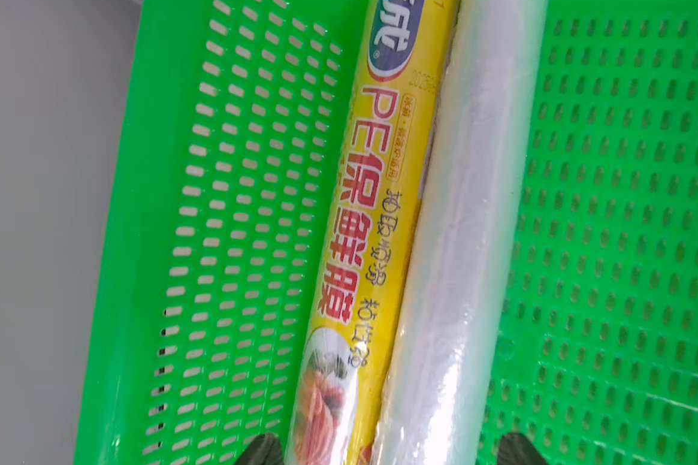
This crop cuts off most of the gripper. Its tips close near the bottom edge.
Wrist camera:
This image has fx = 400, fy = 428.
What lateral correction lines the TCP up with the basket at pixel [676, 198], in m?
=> Probably 0.113 meters right.
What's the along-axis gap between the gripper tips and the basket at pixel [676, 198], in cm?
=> 8.1 centimeters or so.
